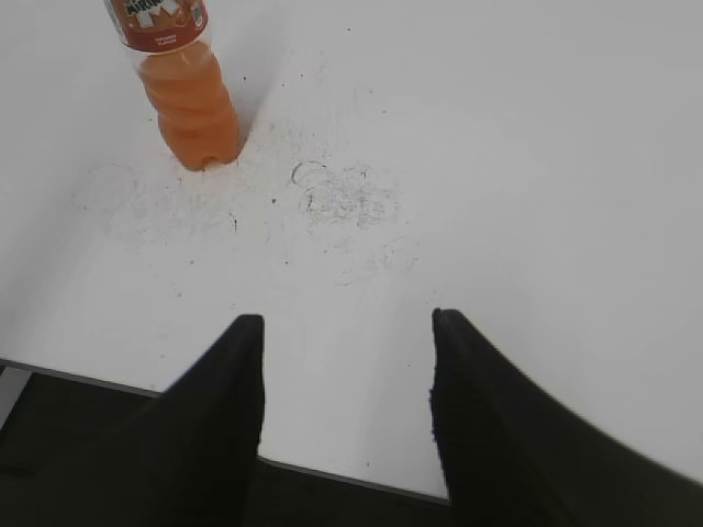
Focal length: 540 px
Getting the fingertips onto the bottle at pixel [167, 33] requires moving 10 cm to the left, 5 cm up and 24 cm forward.
